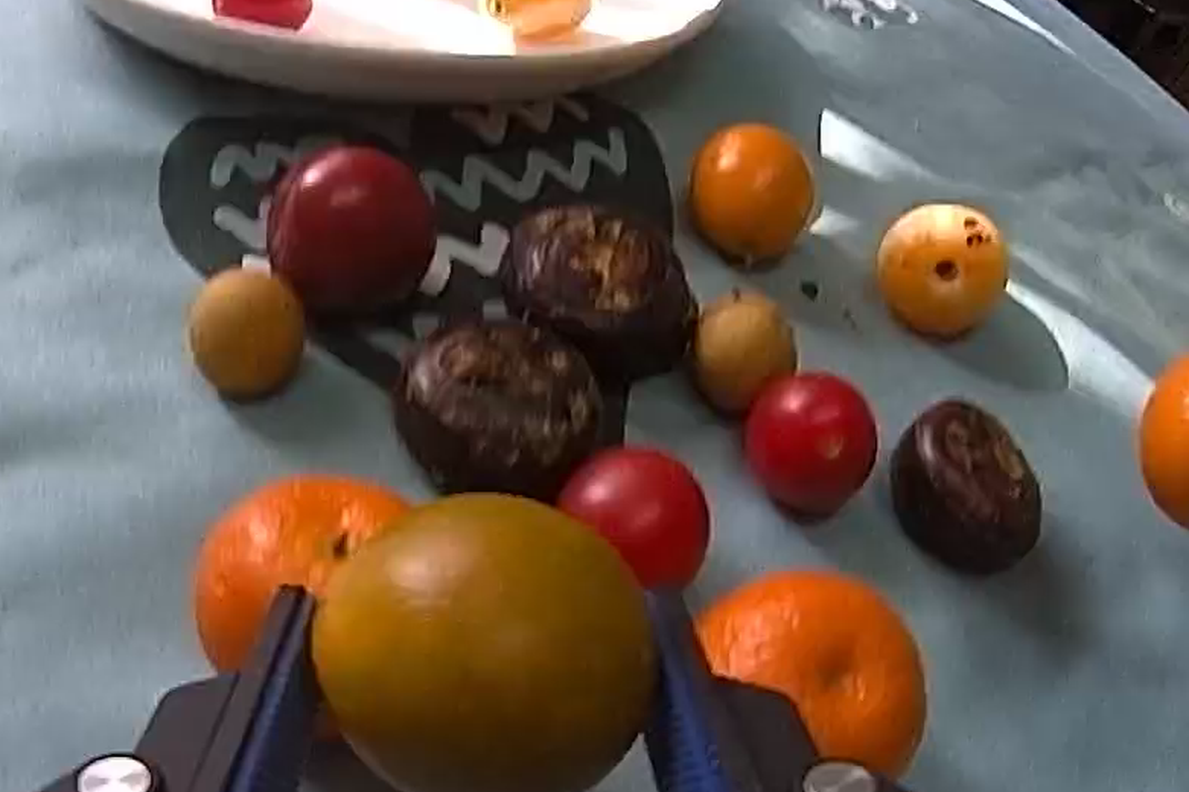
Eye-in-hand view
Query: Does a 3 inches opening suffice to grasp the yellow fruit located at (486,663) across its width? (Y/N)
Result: Y.
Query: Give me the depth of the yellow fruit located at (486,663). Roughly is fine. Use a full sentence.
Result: In camera coordinates, the yellow fruit located at (486,663) has a depth of 4 inches.
